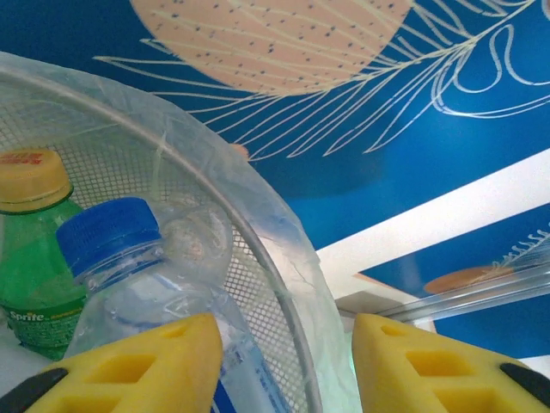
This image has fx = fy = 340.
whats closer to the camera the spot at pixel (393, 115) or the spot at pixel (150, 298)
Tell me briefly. Going with the spot at pixel (150, 298).
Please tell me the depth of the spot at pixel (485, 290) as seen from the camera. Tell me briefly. Roughly 67.0 centimeters from the viewpoint.
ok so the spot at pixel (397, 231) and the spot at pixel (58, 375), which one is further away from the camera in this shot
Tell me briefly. That's the spot at pixel (397, 231).
